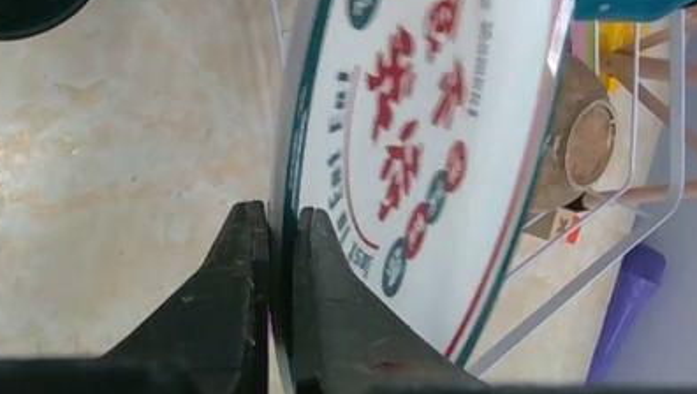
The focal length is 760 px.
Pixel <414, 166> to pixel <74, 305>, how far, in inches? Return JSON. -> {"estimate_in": 10.1}
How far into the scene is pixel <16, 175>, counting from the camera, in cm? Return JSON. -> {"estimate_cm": 35.8}
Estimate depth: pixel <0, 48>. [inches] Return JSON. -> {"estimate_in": 13.3}
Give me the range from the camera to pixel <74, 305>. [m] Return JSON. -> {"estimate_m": 0.400}
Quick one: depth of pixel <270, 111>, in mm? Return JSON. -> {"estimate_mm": 457}
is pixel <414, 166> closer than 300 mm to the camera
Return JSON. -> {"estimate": true}
